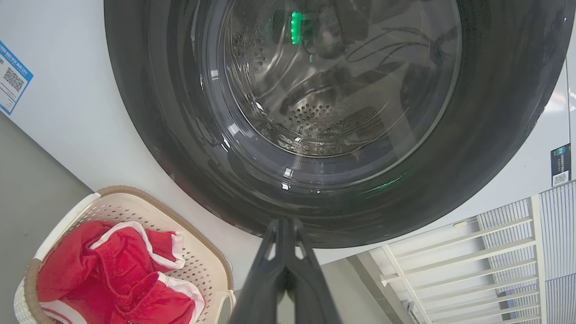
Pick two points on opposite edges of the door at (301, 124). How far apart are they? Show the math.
Physical size: about 50.5 cm
Opposite edges: (133, 124), (535, 124)
Size in pixels = 535 - 133 = 402 px
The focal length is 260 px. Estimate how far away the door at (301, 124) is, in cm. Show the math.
Distance = focal length * physical size / size in pixels = 260 * 50.5 / 402 = 32.7 cm
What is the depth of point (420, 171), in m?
0.355
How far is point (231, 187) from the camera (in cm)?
40.1
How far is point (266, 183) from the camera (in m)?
0.411
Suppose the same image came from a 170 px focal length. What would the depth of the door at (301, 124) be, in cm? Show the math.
Distance = focal length * physical size / size in pixels = 170 * 50.5 / 402 = 21.4 cm
